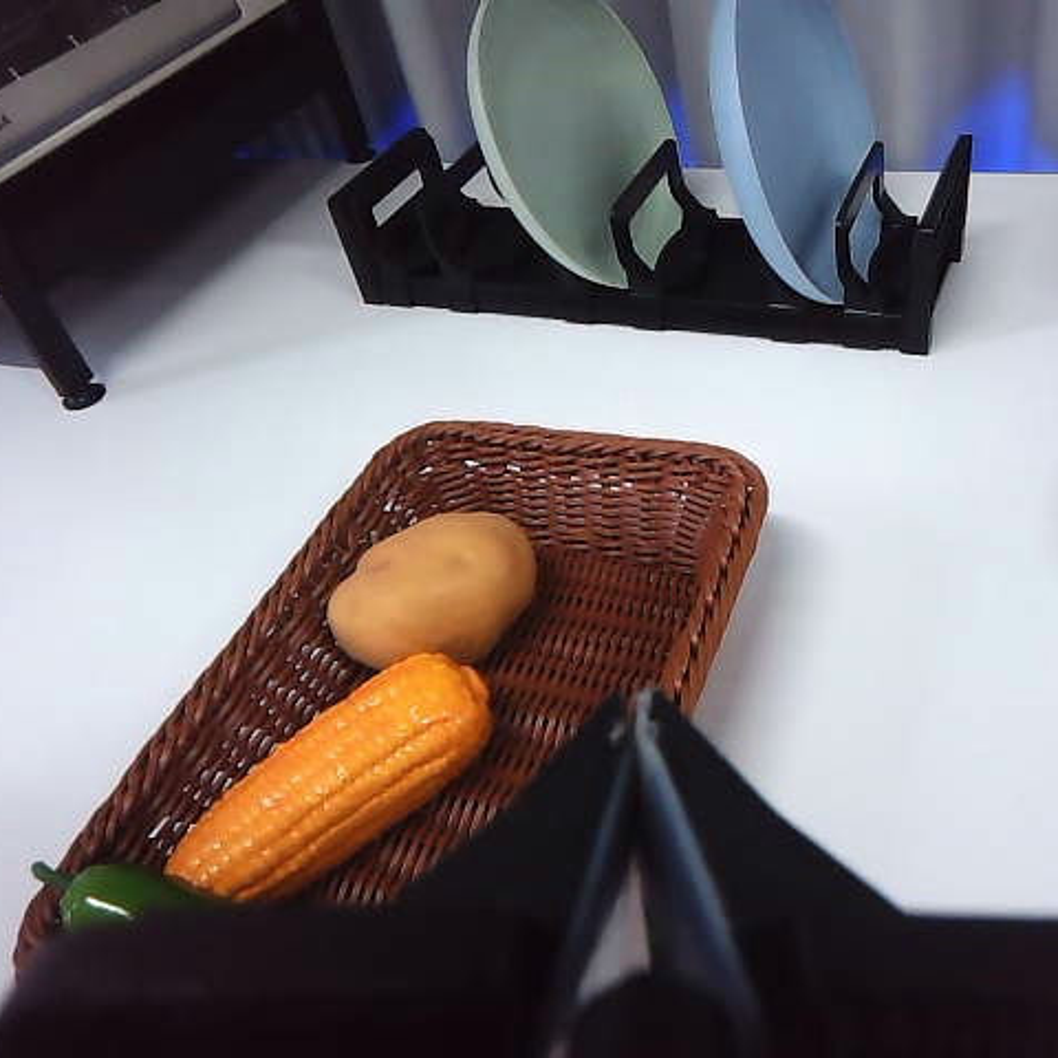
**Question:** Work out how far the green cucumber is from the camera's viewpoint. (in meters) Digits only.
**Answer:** 0.325

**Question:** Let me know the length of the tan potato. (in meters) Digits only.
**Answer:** 0.085

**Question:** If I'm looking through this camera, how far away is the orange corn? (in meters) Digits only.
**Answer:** 0.359

